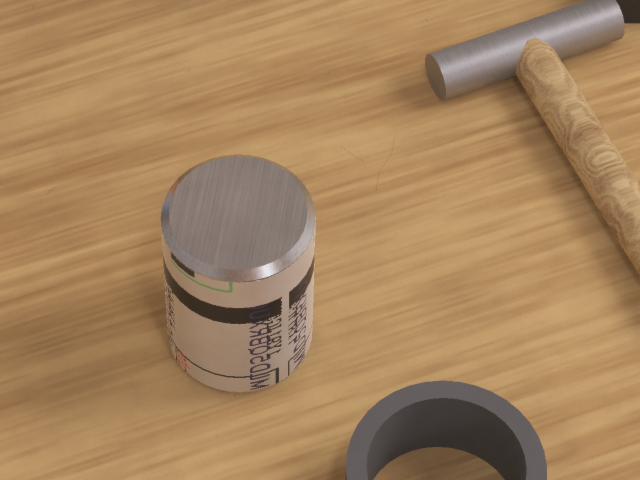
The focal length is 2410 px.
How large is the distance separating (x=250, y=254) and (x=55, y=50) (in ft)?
0.860

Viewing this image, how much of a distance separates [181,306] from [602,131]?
26.4 cm

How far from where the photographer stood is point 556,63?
1.313 metres

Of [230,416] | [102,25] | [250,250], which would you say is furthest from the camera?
[102,25]

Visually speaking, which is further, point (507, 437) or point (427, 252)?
point (427, 252)

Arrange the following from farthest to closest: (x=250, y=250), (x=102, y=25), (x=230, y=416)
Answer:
(x=102, y=25)
(x=230, y=416)
(x=250, y=250)

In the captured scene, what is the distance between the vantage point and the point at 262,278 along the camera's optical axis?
1133 millimetres

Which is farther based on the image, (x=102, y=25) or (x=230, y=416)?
(x=102, y=25)

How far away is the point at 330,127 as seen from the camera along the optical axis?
1316 mm

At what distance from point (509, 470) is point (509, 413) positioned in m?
0.037

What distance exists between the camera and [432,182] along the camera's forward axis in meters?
1.296

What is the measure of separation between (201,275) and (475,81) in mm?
252

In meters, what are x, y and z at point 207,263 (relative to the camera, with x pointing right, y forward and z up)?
(-0.053, 1.132, -0.011)

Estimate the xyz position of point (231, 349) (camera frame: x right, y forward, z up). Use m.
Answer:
(-0.043, 1.181, -0.054)

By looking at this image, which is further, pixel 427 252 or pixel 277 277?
pixel 427 252

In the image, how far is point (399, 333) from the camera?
48.89 inches

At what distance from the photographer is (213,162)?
3.821 feet

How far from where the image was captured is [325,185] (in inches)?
50.93

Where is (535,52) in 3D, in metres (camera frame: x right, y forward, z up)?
(0.117, 1.315, 0.102)

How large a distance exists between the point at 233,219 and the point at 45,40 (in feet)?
0.823

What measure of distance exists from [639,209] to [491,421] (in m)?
0.161

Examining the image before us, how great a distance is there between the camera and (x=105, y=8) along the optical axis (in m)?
1.360

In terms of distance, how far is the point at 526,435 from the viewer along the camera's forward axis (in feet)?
3.786
